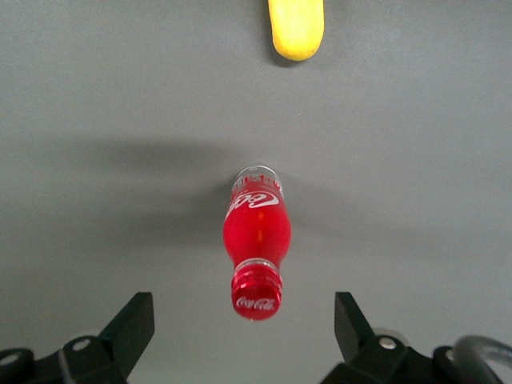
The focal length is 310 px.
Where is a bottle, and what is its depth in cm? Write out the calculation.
Location: (258, 232)
Opposite edges: (224, 243), (290, 243)
Apparent size = 290 - 224 = 66 px
Physical size: about 4.4 cm
Depth = focal length * physical size / apparent size = 310 * 4.4 / 66 = 20.7 cm
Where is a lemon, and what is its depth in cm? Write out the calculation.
Location: (297, 28)
Opposite edges: (271, 30), (324, 30)
Apparent size = 324 - 271 = 53 px
Physical size: about 4.1 cm
Depth = focal length * physical size / apparent size = 310 * 4.1 / 53 = 24.0 cm
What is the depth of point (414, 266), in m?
0.364
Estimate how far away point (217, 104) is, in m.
0.297
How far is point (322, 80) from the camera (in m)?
0.293
